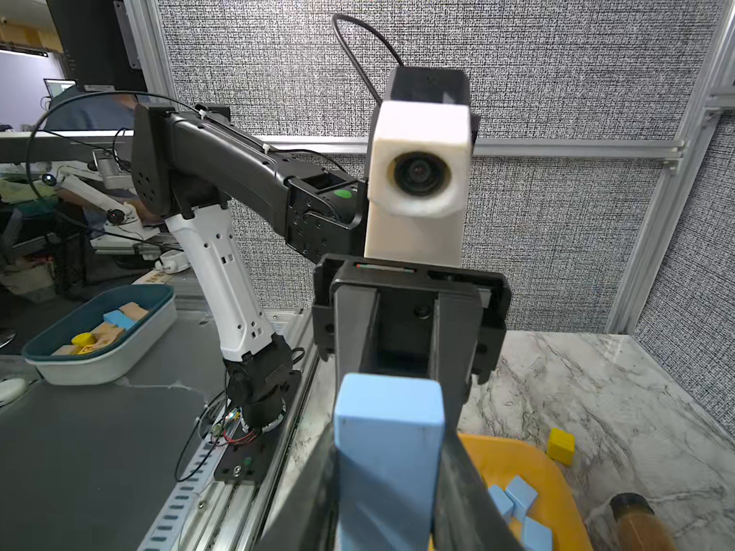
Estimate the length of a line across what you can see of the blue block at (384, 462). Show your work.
True span ≈ 2.6 cm
Edges: (339, 462), (438, 462)
Apparent span = 438 - 339 = 99 px
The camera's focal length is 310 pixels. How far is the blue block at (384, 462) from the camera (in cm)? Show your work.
Distance from the camera = focal length * true span / apparent span = 310 * 2.6 / 99 = 8.1 cm
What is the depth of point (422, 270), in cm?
17.3
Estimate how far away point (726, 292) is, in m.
0.577
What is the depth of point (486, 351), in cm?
15.3
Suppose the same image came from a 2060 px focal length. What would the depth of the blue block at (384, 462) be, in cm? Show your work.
Distance from the camera = focal length * true span / apparent span = 2060 * 2.6 / 99 = 54.1 cm
